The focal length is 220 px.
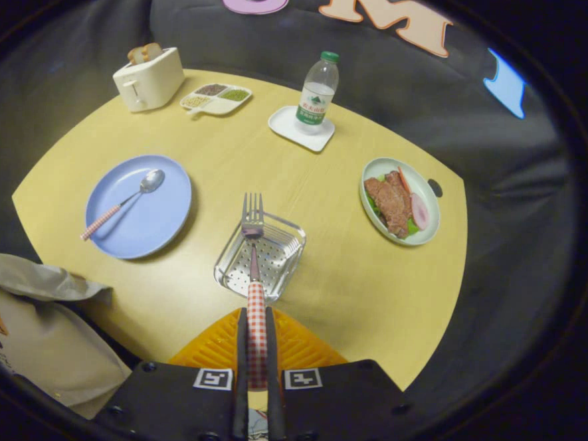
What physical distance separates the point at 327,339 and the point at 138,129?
0.63 metres

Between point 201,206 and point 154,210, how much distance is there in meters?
0.08

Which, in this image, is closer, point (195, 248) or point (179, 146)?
point (195, 248)

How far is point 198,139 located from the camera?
39.2 centimetres

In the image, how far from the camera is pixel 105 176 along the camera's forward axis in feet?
0.92

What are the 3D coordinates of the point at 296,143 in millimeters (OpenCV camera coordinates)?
(10, -183, 429)

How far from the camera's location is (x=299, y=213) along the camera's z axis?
1.189ft

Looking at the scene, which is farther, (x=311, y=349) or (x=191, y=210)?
(x=191, y=210)

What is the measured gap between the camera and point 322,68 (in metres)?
0.29

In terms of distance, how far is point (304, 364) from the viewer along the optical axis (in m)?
0.08

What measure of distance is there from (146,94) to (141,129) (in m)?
0.11

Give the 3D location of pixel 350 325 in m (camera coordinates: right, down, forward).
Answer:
(0.095, 0.187, 0.298)

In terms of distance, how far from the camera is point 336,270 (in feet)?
1.09

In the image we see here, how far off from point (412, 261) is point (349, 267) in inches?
5.52

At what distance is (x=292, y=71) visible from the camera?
0.52 metres

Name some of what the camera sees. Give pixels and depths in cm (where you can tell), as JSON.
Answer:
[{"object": "spoon", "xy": [126, 202], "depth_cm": 30.2}, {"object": "blue plate", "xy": [163, 227], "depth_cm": 30.0}, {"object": "wire cutlery holder", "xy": [289, 244]}, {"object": "meat plate", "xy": [400, 200], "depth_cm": 37.3}, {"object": "fork", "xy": [254, 257]}]

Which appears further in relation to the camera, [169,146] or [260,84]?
[260,84]

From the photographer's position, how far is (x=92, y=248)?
26.1 cm
